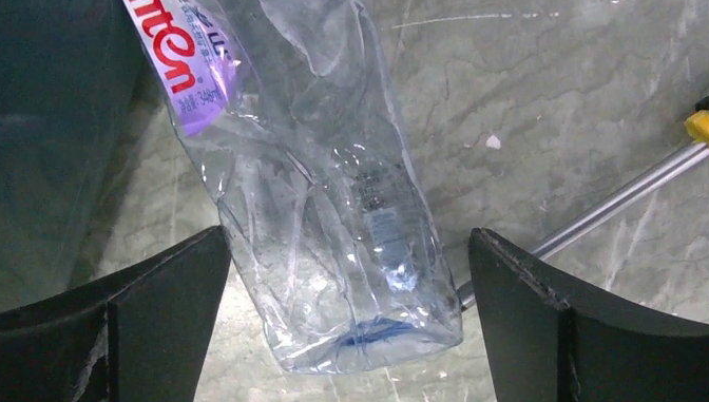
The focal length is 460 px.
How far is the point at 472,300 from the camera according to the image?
6.19 inches

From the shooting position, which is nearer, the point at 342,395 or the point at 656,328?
the point at 656,328

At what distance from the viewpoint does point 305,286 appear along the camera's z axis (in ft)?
0.43

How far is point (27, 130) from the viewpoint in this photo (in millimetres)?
110

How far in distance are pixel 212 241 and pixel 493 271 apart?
8.1cm

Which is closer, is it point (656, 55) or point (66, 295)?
point (66, 295)

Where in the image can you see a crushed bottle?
(323, 185)

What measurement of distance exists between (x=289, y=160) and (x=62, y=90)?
60mm

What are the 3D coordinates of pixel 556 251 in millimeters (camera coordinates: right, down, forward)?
(66, 16, 148)

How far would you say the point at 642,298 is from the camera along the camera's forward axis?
148mm

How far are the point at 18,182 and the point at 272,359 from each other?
0.356 feet

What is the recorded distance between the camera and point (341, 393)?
0.18 meters

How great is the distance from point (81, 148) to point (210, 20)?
0.181ft

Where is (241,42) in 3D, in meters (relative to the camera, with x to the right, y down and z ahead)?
(-0.029, -0.041, 0.117)

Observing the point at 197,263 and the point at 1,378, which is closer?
the point at 1,378

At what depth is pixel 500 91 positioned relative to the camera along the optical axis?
0.454 feet

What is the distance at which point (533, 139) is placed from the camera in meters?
0.14

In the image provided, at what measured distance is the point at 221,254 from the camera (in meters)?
0.14
